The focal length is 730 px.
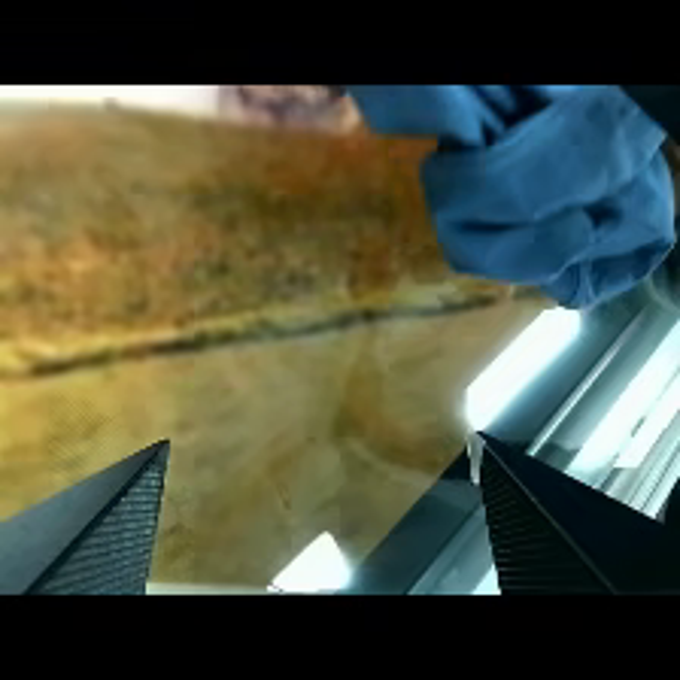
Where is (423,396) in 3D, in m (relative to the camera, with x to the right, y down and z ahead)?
(0.065, 0.027, 0.442)

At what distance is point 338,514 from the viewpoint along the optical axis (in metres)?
0.400

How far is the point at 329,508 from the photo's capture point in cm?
39.5

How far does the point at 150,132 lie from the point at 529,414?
0.348 metres

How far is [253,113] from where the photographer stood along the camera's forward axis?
32.8cm

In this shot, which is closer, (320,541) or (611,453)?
(320,541)

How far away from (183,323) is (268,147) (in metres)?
0.092

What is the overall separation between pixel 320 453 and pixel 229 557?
72mm

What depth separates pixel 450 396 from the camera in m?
0.460

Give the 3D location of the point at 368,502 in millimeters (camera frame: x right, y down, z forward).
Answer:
(30, 86, 417)

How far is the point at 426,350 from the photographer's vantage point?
17.24 inches

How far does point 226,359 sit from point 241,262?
0.147ft

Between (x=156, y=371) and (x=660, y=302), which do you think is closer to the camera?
(x=156, y=371)

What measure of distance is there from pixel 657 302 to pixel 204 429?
47.4 centimetres

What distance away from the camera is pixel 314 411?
37.8cm

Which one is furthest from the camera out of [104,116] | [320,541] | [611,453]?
[611,453]

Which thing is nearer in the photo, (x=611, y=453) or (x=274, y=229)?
(x=274, y=229)

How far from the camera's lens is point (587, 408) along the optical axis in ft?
1.873

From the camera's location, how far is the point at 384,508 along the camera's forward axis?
42.6cm

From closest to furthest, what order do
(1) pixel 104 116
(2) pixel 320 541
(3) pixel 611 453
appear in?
(1) pixel 104 116
(2) pixel 320 541
(3) pixel 611 453

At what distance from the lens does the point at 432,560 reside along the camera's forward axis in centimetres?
46.0

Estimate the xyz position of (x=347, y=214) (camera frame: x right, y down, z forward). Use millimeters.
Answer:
(16, -71, 375)

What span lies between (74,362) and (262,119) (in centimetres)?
13.9
